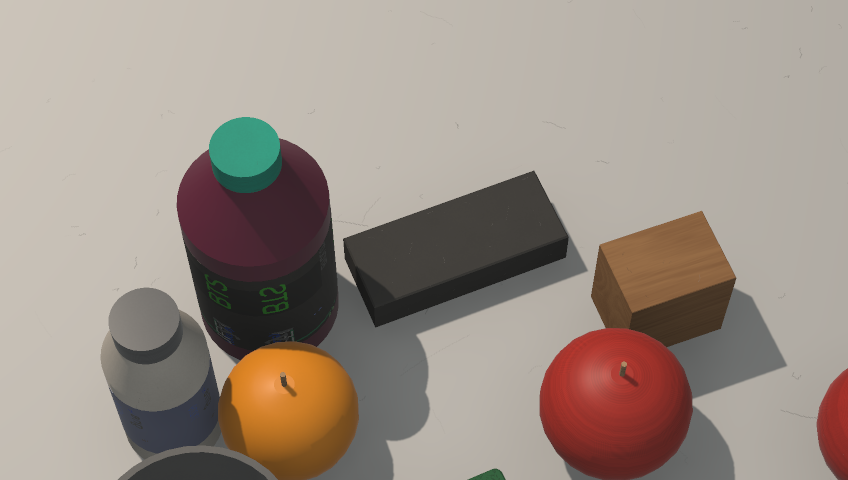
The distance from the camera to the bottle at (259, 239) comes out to 31.2 in.
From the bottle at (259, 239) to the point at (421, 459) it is 5.6 in.
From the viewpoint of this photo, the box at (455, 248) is 35.0 in away.
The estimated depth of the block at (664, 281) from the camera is 33.3 in.
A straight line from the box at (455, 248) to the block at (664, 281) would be 4.2 in long.
